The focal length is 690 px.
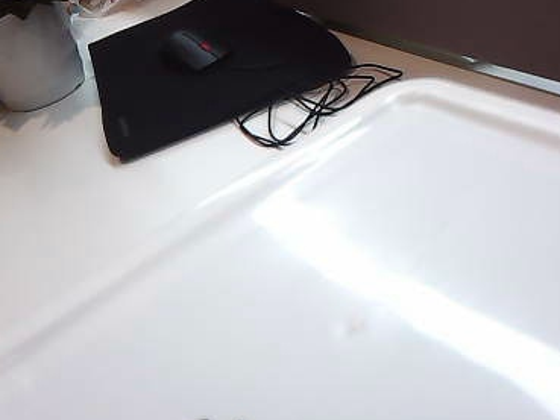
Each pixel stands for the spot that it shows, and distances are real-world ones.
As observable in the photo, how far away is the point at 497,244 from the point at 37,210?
0.464 meters

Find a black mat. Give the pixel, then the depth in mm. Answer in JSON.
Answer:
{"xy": [211, 70], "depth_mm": 808}

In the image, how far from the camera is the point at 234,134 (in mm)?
718

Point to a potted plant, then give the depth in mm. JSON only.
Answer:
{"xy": [8, 3], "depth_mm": 793}

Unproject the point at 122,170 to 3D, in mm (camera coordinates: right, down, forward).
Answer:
(-165, -41, 723)

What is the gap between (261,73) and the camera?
2.535 ft

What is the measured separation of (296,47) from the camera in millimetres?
803

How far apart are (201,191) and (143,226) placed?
62mm

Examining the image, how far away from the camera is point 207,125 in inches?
28.92

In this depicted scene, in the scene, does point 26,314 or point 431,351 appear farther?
point 26,314

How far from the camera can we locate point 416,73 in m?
0.713

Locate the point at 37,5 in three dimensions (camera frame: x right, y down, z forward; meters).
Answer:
(-0.290, -0.245, 0.823)

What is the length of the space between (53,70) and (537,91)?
0.595 m

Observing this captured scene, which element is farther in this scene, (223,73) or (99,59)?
(99,59)

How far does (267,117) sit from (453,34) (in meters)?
0.206

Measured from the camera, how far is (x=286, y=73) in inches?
29.98

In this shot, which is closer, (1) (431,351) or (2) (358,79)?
(1) (431,351)

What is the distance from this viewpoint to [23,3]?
31.64 inches

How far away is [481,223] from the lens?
0.483 m
